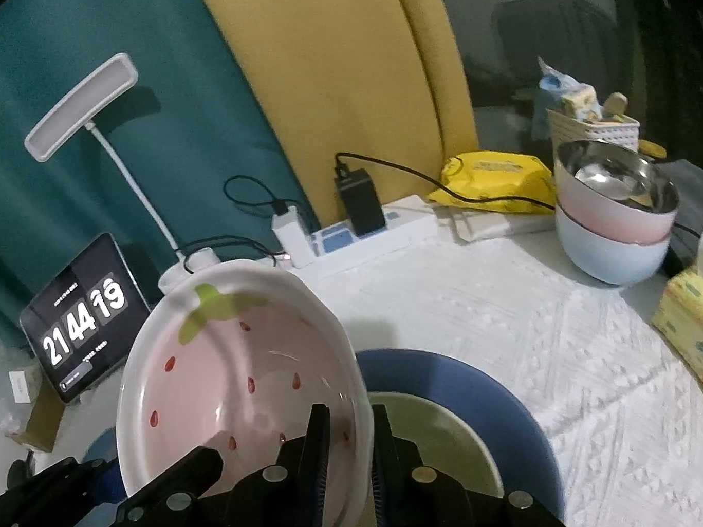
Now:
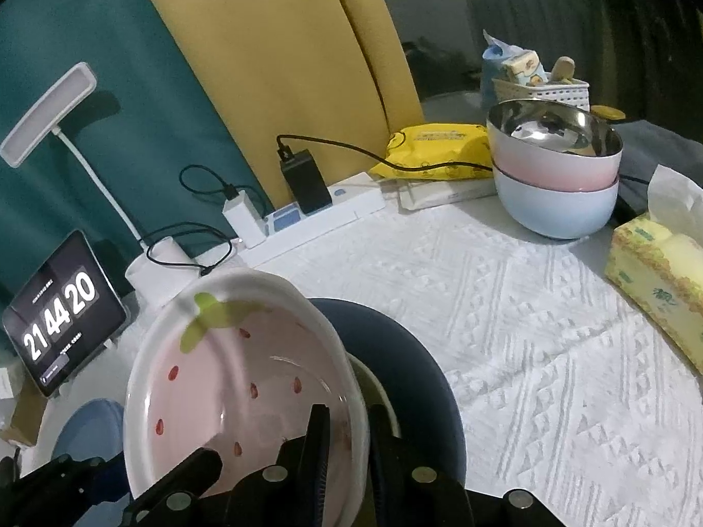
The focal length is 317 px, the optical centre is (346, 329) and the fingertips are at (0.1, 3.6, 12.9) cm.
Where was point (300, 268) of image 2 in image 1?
[353, 295]
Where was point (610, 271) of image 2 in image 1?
[657, 320]
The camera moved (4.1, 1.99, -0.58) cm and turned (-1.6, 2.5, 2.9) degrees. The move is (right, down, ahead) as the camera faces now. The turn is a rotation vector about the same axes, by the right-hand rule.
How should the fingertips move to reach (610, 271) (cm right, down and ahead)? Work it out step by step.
In image 1: (657, 320)
Lens distortion: too large to triangulate
Depth: about 17.8 cm
Right of the camera: about 20.3 cm
Down from the camera: about -4.5 cm
From the fingertips = (right, down, depth) - fingertips = (20.3, -4.5, 17.8) - (0.1, 3.6, 12.9) = (20.2, -8.1, 4.9) cm
Between the fingers? no
